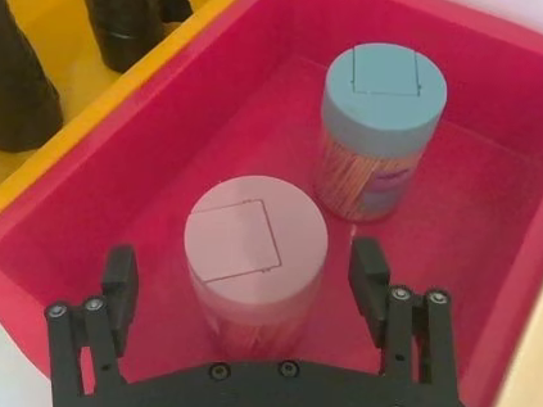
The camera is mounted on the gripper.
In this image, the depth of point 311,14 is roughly 29.5 cm.
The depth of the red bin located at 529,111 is 26.5 cm.
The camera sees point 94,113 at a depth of 21.6 cm.
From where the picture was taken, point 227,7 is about 25.7 cm away.
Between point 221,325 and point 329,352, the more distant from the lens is point 329,352.
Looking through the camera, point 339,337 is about 24.2 cm away.
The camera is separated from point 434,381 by 12.9 cm.
